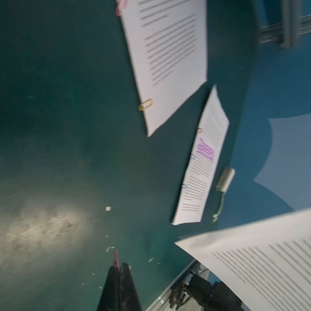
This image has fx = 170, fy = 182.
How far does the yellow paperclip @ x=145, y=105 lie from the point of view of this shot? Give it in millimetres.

246 millimetres

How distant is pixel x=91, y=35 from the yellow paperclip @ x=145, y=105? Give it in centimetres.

10.4 centimetres

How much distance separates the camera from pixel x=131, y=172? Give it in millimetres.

246 millimetres

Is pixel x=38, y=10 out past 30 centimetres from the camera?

no

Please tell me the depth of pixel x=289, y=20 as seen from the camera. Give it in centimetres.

56.2 centimetres

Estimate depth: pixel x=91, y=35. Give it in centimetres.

16.3 centimetres

